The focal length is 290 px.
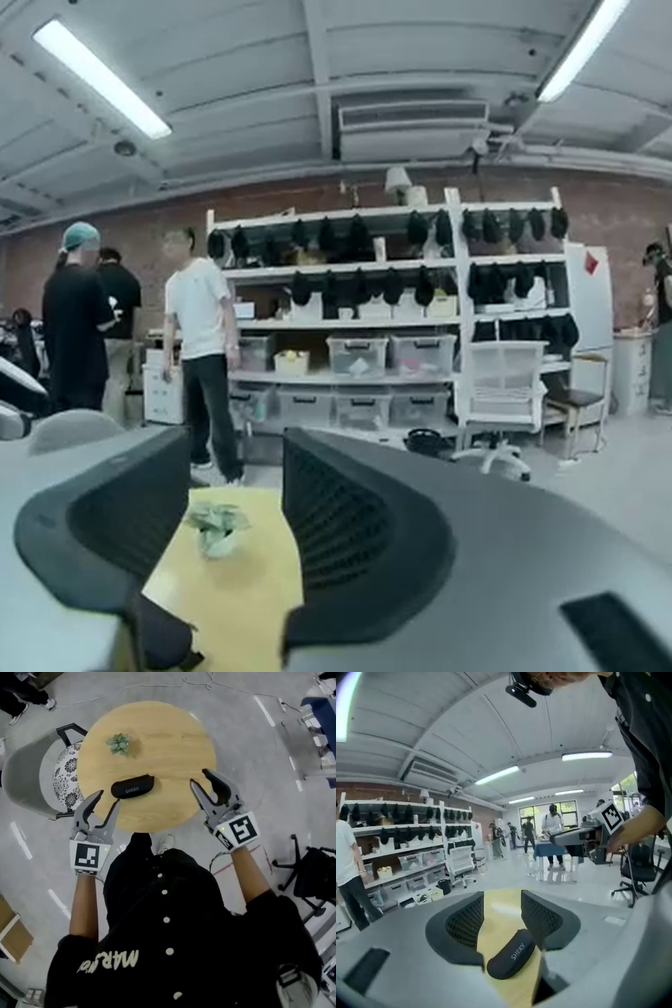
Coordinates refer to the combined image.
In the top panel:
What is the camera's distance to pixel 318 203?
9.475ft

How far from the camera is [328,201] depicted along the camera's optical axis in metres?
2.891

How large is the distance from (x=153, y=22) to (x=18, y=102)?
4.933 ft

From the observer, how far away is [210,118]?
203.6 cm

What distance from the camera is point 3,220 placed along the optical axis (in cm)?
246.4

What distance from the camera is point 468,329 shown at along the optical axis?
7.738 feet

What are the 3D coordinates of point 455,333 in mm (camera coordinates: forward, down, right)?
(2460, -1, 971)

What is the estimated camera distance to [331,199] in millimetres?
2894

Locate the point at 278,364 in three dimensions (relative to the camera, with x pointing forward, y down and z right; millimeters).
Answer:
(2323, 238, -451)

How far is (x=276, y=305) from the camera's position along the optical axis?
2695mm

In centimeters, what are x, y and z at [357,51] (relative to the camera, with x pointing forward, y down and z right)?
(160.6, -202.9, 32.9)

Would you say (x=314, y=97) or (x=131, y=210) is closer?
(x=314, y=97)

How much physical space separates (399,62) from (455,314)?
2.004m

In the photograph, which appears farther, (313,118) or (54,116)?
(313,118)

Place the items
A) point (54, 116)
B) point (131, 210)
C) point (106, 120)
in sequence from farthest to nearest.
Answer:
point (131, 210) → point (106, 120) → point (54, 116)

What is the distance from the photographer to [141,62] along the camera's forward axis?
1.177 m

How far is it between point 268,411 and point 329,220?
1.637 m

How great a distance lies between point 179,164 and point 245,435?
3.053 m

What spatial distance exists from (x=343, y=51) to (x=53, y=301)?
254.3cm

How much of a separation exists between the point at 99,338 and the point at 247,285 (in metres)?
1.708

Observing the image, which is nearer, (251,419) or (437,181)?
(251,419)

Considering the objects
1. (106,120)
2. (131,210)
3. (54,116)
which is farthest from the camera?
(131,210)

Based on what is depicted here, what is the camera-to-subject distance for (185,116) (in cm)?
176.7
